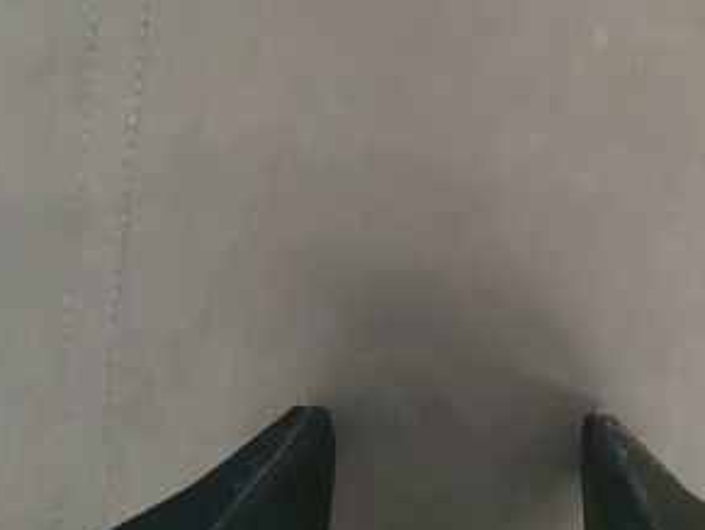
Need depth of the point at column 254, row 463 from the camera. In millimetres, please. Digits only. 120
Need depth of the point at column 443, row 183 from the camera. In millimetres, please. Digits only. 142
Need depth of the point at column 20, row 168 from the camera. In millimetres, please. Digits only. 149
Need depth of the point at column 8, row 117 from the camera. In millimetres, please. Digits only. 146
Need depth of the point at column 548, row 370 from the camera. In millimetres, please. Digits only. 150
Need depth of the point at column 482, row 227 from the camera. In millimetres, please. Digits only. 143
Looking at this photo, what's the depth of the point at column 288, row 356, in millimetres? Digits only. 154
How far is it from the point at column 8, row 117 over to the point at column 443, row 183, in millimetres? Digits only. 64
